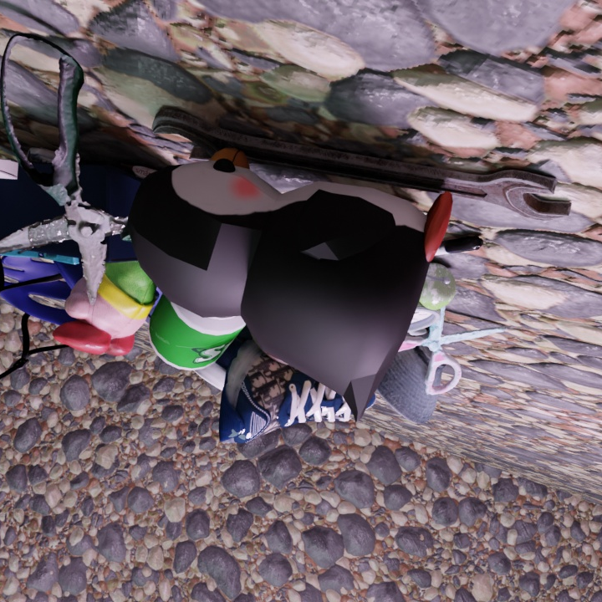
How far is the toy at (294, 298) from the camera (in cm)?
47.6
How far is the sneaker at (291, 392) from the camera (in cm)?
84.1
